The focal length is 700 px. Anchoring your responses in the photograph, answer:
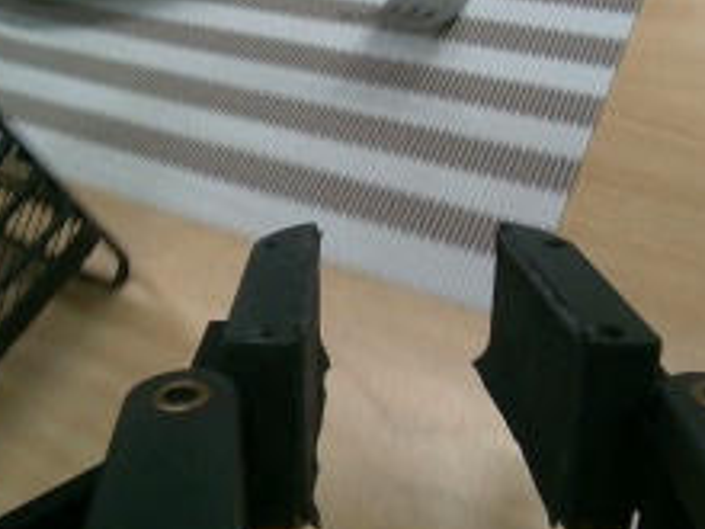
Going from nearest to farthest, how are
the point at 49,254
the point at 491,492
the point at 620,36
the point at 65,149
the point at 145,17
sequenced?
1. the point at 491,492
2. the point at 49,254
3. the point at 620,36
4. the point at 65,149
5. the point at 145,17

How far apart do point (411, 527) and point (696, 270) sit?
85mm

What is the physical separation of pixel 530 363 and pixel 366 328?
0.266 feet

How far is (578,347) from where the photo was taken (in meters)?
0.073

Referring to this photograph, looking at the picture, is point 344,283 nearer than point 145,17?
Yes

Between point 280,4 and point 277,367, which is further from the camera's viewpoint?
point 280,4

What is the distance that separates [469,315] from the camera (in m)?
0.162

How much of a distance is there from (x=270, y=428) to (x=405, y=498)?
3.05 inches

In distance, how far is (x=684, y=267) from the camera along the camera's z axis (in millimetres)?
157

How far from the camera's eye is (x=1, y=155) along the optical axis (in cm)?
14.0

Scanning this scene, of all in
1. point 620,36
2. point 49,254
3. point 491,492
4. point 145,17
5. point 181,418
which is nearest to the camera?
point 181,418

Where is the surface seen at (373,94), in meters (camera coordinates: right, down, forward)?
(0.006, -0.050, 0.204)

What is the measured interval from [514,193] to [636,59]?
5.6 cm

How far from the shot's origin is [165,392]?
7.0cm

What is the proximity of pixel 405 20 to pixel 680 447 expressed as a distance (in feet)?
0.590

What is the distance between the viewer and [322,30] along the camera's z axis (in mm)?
224

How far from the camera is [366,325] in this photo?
166 mm

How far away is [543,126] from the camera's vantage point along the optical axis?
18.5 cm

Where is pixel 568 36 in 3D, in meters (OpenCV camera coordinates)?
(0.063, -0.066, 0.200)

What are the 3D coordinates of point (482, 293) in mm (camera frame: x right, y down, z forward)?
(30, 7, 164)

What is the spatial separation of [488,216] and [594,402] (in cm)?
10.4

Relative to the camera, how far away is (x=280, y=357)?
7.3 centimetres

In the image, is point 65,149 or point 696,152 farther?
point 65,149
